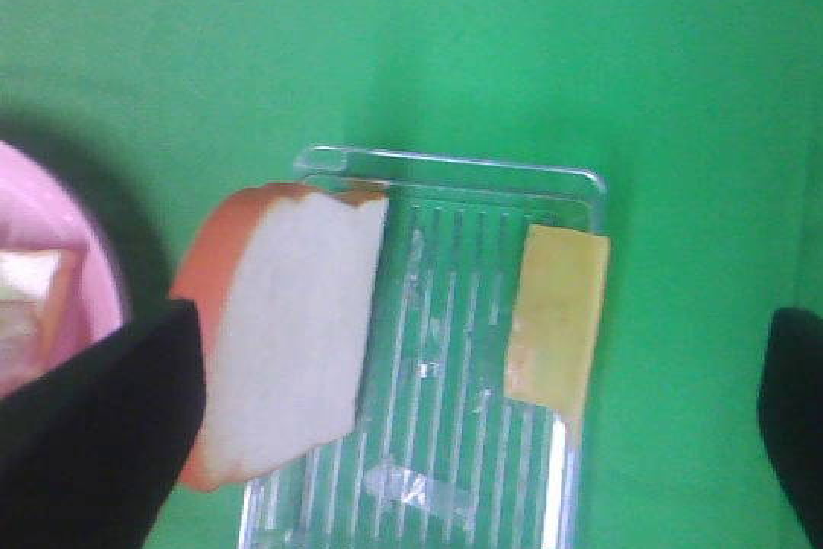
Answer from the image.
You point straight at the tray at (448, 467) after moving 0.015 metres left and 0.189 metres down.
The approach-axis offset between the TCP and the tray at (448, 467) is 0.183 metres.
